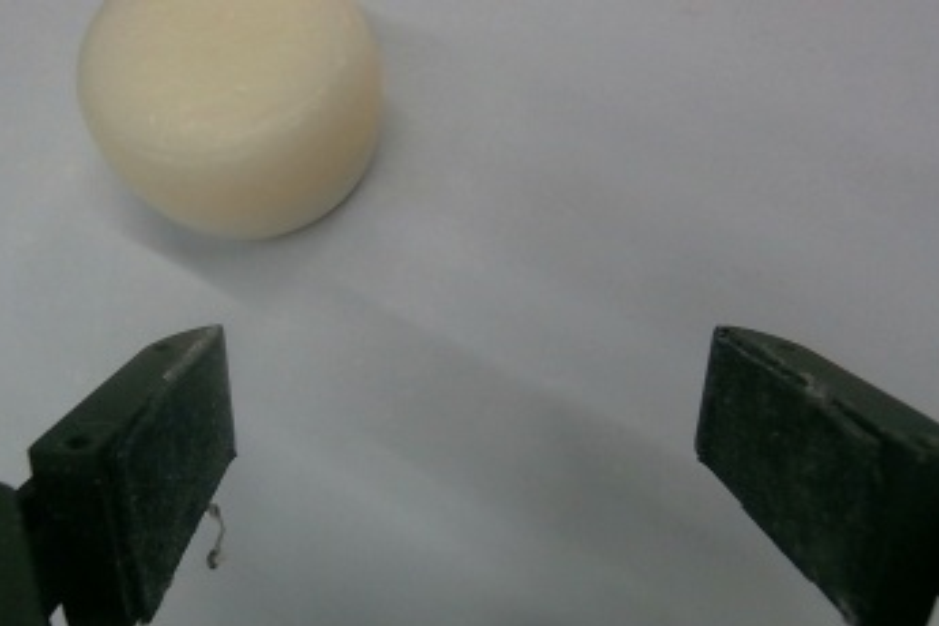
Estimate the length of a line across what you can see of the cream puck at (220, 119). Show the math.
Physical size ≈ 6.0 cm
Endpoints: (85, 119), (379, 119)
Apparent size = 379 − 85 = 294 px
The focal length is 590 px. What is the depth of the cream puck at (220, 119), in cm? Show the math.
Depth = focal length × physical size ÷ apparent size = 590 × 6.0 ÷ 294 = 12.0 cm
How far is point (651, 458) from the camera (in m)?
0.125
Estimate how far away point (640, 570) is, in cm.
11.9
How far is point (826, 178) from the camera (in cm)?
14.1
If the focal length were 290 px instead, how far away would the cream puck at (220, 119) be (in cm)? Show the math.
Depth = focal length × physical size ÷ apparent size = 290 × 6.0 ÷ 294 = 5.9 cm
